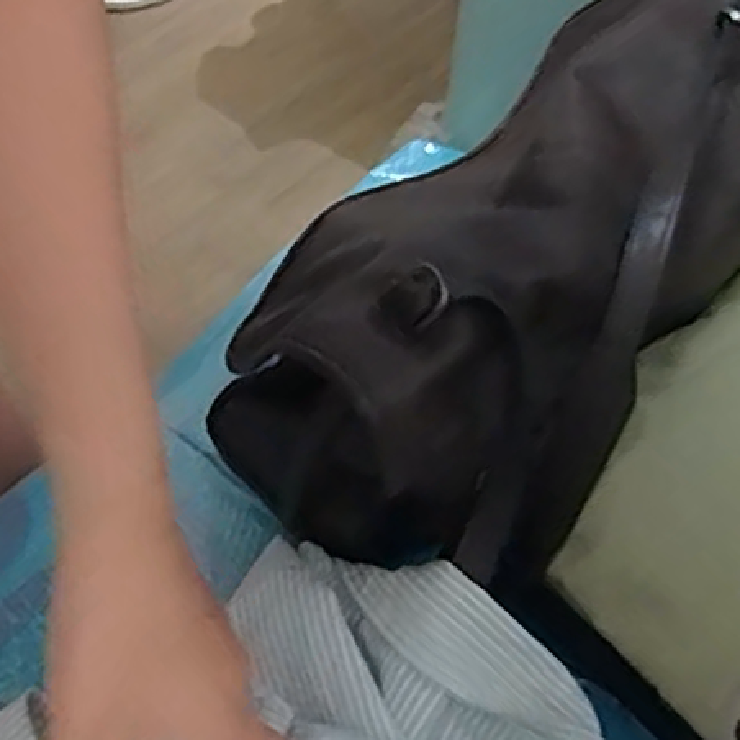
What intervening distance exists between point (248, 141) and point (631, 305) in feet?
3.252

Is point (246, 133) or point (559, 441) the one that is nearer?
point (559, 441)

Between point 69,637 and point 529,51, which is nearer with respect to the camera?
point 69,637

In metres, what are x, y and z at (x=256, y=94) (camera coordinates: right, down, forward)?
(-0.174, -0.422, 1.419)

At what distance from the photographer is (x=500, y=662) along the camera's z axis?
42.9cm

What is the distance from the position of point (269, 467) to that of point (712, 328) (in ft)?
0.848

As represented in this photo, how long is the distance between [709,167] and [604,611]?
22.6 cm

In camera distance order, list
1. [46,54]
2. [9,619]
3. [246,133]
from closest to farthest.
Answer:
[46,54], [9,619], [246,133]

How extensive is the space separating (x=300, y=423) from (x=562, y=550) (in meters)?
0.142

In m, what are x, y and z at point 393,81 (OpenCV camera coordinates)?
(0.034, -0.411, 1.328)

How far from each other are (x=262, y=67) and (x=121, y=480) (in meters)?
1.250

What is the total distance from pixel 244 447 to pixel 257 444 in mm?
14

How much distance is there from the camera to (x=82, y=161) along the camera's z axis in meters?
0.293

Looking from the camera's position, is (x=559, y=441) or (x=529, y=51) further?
(x=529, y=51)

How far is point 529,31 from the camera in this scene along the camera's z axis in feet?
2.287

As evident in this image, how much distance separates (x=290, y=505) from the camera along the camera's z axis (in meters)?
0.523

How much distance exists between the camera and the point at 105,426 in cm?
30.8

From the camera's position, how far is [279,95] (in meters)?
1.408

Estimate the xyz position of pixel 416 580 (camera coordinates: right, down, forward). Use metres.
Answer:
(0.021, 0.095, 0.438)

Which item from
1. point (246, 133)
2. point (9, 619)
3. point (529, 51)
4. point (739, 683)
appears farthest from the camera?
point (246, 133)

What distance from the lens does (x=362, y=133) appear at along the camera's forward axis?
1303 mm

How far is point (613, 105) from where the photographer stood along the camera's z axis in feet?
1.571

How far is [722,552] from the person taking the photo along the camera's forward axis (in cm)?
48.5
